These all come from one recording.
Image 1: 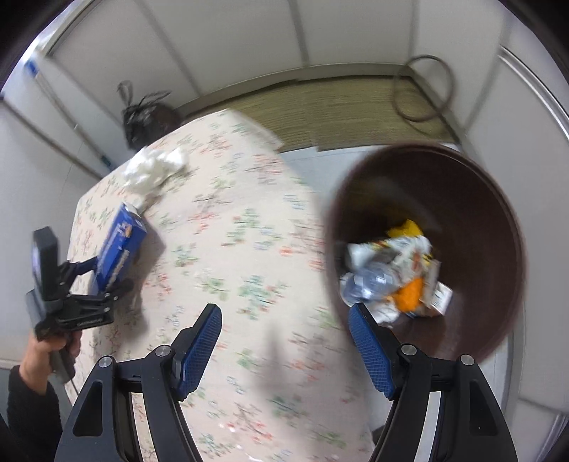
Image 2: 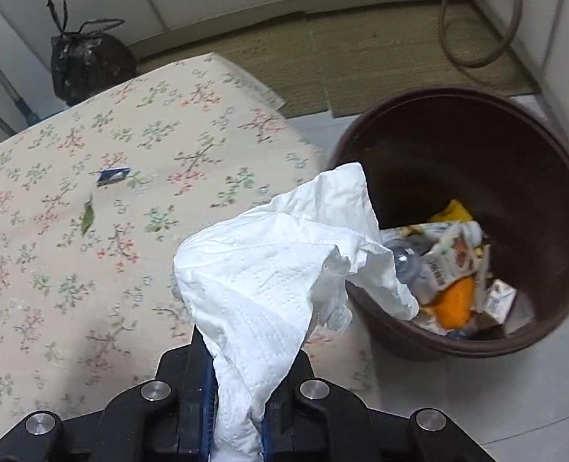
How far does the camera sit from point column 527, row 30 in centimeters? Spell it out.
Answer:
Fifty-six centimetres.
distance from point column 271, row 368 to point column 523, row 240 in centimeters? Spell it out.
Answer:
Forty-two centimetres.
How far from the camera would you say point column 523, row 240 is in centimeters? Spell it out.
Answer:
Thirty-nine centimetres.
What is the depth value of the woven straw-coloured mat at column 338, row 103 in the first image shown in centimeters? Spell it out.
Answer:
Fifty-nine centimetres.
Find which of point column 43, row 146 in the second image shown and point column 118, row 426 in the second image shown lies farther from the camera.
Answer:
Point column 43, row 146 in the second image shown.
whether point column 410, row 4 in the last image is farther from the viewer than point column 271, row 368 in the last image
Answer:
Yes.
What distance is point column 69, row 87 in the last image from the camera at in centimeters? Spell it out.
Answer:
Seventy-three centimetres.
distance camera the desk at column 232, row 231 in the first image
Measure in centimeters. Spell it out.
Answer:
Twenty-five centimetres.
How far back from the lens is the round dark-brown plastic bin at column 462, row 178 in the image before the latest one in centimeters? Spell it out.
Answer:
Twenty centimetres.
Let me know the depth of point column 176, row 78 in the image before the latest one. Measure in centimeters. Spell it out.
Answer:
Fifty-one centimetres.
